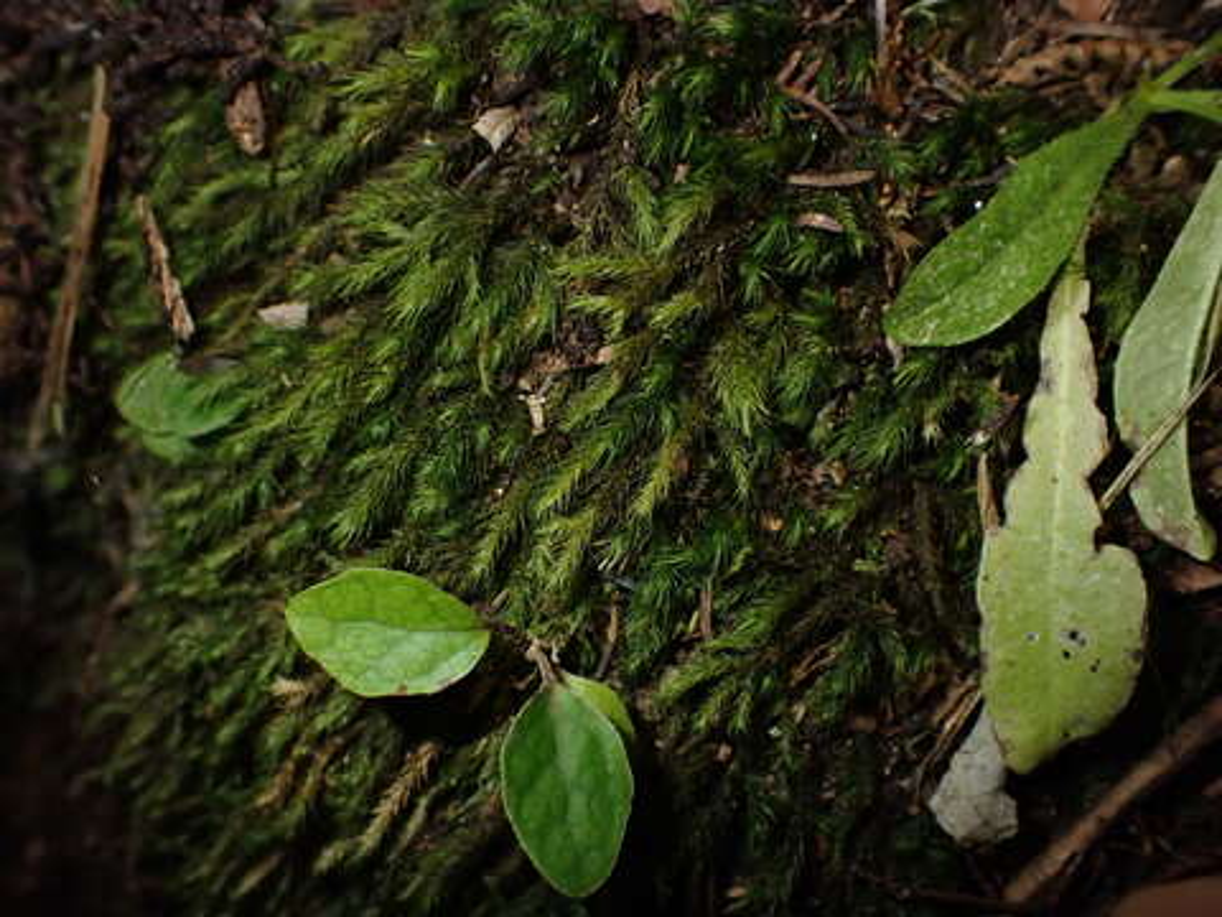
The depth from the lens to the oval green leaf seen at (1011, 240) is 12 centimeters.
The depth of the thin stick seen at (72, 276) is 15 centimeters.
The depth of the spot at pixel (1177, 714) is 13 centimeters.
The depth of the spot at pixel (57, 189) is 15 centimeters.
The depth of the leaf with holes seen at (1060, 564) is 12 centimeters.
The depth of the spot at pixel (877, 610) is 12 centimeters.
